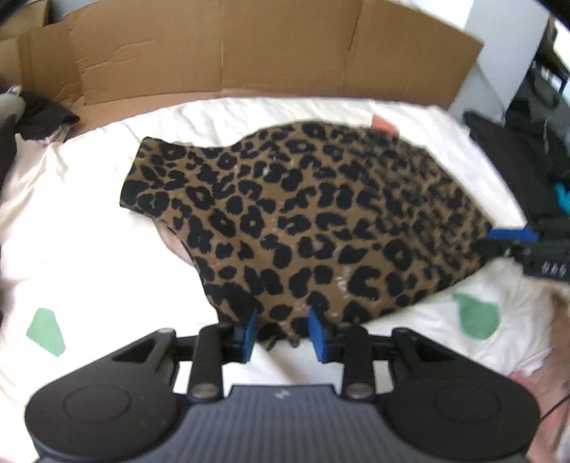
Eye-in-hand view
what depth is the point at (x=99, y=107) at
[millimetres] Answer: Its depth is about 365 millimetres.
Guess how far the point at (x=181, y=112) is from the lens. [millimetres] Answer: Roughly 317 millimetres.
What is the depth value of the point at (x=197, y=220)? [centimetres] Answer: I'd estimate 19.8 centimetres.
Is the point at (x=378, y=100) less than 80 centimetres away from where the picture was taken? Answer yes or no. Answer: Yes
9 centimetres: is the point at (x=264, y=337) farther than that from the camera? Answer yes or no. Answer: Yes
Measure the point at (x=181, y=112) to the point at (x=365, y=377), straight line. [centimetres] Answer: That's roughly 38.6 centimetres.
